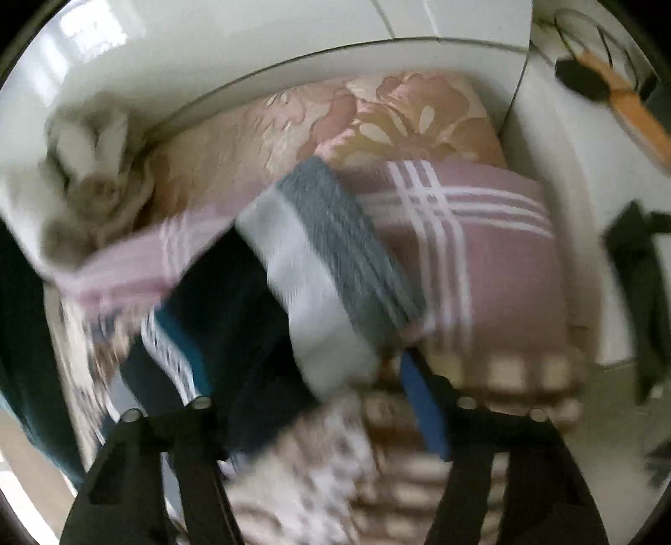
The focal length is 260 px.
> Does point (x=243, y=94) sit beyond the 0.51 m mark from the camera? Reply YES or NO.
NO
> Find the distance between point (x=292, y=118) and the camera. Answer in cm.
That's 23.9 cm.
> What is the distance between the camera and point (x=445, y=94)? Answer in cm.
About 20.1 cm.
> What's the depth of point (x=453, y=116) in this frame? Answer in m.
Estimated at 0.201 m.
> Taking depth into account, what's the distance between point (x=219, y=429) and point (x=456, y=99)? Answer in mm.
Roughly 320 mm.
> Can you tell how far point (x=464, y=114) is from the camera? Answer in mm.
Depth: 198 mm.
